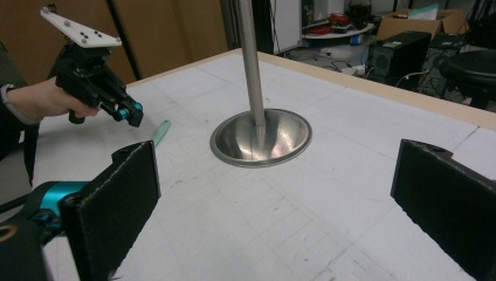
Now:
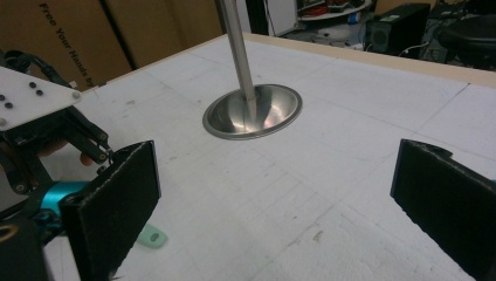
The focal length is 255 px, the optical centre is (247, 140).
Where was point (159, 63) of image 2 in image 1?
[166, 76]
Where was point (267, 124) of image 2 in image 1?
[276, 153]
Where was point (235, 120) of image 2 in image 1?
[243, 145]
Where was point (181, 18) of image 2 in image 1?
[188, 28]
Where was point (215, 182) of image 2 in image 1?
[223, 212]
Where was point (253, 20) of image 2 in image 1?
[259, 37]
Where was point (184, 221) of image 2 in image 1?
[189, 255]
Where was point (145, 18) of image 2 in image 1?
[152, 25]
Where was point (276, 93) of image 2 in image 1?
[285, 119]
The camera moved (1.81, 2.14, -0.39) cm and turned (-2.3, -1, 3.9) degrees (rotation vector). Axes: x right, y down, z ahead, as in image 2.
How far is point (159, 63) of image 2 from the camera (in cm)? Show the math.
Same point in image 1: (166, 76)
Lens distortion: small
Corrected for the turn = (166, 76) rotated by (2.3, 1, -3.9) degrees = (166, 71)
Parallax in y = 71 - 63 = 8 px, too small to triangulate
Depth ≈ 66.1 cm
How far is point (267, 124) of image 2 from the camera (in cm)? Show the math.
Same point in image 1: (276, 153)
Lens distortion: small
Corrected for the turn = (276, 153) rotated by (2.3, 1, -3.9) degrees = (281, 141)
Parallax in y = 141 - 124 = 17 px
Pixels from centre = 141 - 140 = 1 px
Depth = (focal length * move down - pixels from centre * move ahead) / parallax = (255 * 2.14 - 1 * (-0.39)) / 17 = (545.7 - (-0.39)) / 17 = 546.09 / 17 = 32.1 cm
